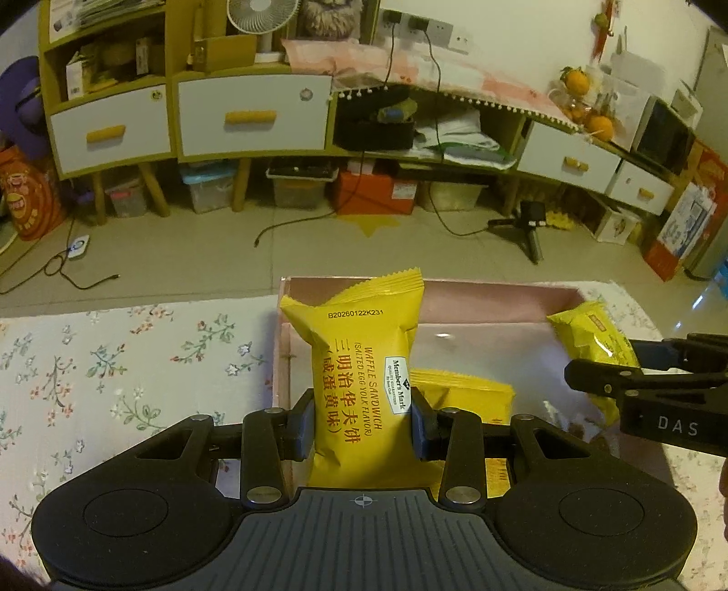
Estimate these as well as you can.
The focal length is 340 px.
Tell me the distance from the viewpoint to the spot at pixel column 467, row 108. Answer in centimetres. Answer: 81.0 cm or so.
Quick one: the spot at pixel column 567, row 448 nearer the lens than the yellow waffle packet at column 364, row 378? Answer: Yes.
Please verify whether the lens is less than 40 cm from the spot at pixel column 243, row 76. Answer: No.
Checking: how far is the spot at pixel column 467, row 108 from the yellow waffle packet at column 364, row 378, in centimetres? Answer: Approximately 96.2 cm.
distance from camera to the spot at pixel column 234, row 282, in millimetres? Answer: Its depth is about 711 mm.
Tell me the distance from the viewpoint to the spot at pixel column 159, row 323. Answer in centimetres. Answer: Approximately 22.5 cm.
